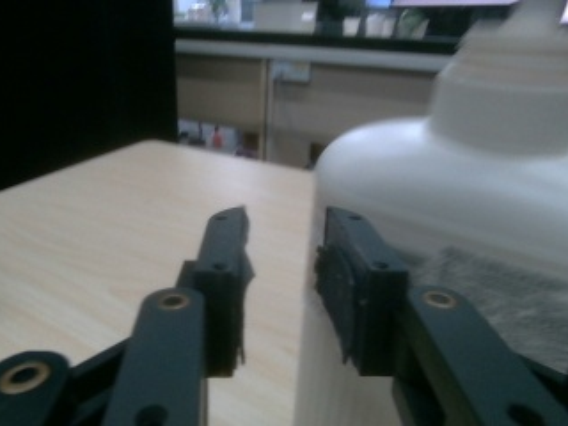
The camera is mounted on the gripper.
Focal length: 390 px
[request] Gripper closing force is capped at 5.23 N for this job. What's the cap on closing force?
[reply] 5.23 N
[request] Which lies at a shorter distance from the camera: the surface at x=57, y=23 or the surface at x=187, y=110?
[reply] surface at x=57, y=23
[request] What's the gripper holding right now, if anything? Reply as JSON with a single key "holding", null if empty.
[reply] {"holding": null}
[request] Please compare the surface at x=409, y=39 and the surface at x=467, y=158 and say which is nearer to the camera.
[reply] surface at x=467, y=158
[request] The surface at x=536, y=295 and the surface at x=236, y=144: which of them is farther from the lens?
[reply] surface at x=236, y=144
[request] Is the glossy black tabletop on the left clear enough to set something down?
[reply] The tabletop isn't glossy black, it's light wood-look, and the visible part on the left looks clear.
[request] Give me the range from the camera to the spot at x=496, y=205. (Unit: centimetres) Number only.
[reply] 9.9
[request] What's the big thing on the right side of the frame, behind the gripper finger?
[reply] a white plastic bottle or jug
